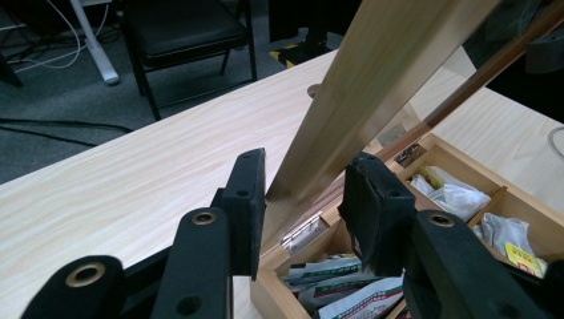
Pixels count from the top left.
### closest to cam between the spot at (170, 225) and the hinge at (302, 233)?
the hinge at (302, 233)

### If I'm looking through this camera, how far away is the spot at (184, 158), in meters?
0.349 meters

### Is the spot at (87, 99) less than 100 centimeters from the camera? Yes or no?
no

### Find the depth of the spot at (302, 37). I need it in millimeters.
1751 millimeters

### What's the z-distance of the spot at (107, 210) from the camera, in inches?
11.7 inches

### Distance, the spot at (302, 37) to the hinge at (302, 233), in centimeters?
173.6 centimeters

